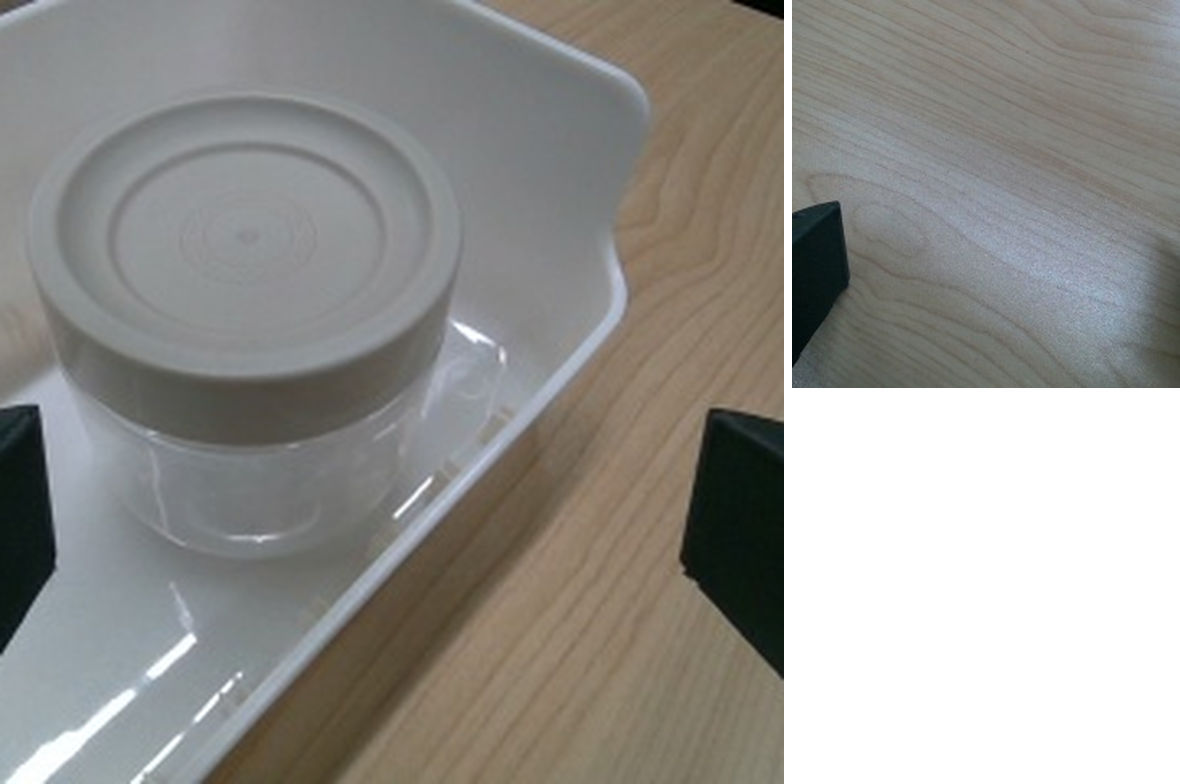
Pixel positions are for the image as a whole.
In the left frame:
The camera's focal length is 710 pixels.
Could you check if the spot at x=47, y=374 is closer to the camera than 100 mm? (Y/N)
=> N
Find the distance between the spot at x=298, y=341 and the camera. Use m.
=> about 0.114 m
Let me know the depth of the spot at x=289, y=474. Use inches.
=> about 5.7 in
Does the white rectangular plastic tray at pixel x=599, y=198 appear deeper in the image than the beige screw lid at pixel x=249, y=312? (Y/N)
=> Y
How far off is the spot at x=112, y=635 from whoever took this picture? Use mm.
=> about 167 mm
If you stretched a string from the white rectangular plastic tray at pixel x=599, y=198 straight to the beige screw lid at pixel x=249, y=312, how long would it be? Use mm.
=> about 104 mm
